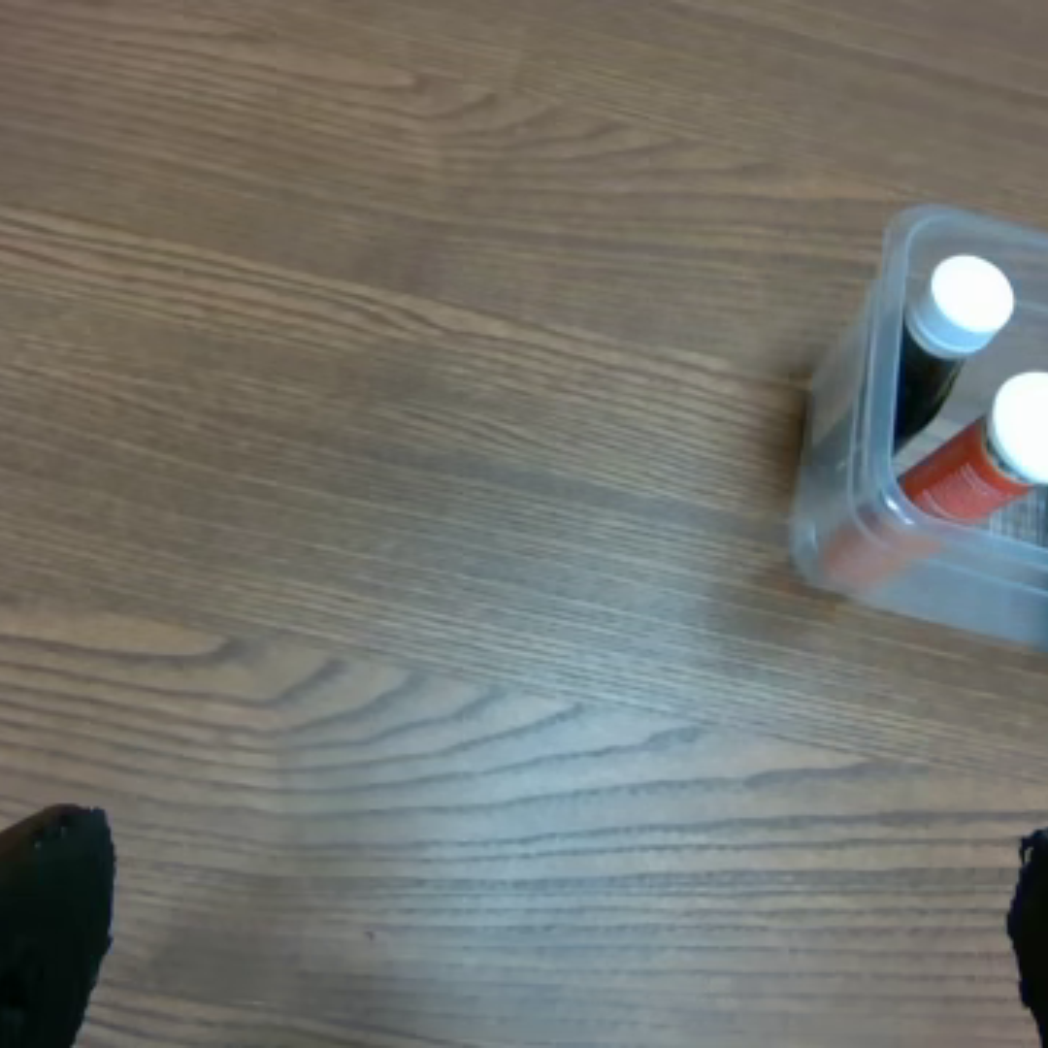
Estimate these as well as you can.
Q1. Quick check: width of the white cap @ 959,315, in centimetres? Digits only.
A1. 3.5

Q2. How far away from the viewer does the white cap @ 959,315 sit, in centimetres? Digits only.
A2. 31.0

